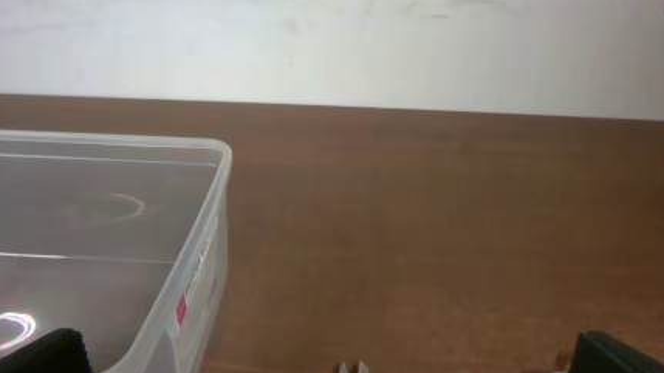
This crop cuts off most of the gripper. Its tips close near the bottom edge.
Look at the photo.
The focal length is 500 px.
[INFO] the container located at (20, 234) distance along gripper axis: 0.237m.
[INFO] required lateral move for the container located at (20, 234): Left.
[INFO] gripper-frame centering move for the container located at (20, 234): Left 0.225m; down 0.120m.
